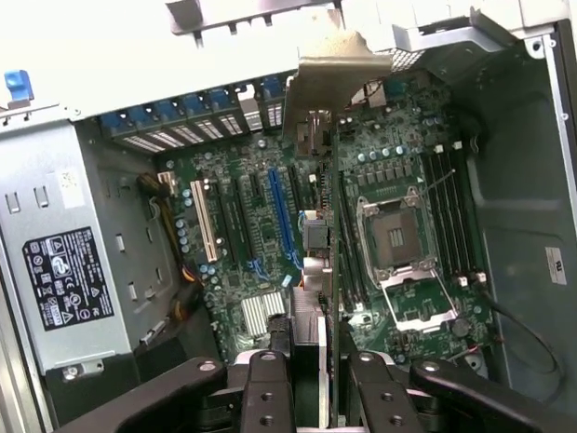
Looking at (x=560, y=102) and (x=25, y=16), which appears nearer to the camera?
(x=560, y=102)

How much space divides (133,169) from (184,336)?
15.6 cm

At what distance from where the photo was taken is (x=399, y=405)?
0.080 meters

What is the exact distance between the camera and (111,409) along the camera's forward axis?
3.14 inches

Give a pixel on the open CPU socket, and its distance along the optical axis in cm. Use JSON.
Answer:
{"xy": [398, 237], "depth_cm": 39.7}

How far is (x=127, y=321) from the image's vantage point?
0.260 m

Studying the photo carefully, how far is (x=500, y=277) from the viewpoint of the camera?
1.246 ft

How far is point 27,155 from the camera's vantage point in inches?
9.75

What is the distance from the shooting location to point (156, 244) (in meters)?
0.352

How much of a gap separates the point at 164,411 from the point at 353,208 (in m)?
0.332

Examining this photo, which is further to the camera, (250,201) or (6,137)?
(250,201)

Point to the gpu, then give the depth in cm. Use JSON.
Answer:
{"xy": [332, 273], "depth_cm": 12.8}

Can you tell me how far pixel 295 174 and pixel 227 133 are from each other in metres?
0.081

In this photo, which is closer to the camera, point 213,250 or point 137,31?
point 213,250

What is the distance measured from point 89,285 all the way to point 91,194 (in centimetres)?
6.3

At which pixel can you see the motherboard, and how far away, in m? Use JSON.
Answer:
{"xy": [252, 264], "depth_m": 0.386}

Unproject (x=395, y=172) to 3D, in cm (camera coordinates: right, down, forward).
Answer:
(11.4, -4.7, 39.4)

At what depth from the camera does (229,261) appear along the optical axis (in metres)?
0.396

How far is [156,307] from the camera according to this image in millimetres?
316

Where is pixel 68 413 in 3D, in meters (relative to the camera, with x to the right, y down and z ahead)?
(-0.156, 0.140, 0.255)
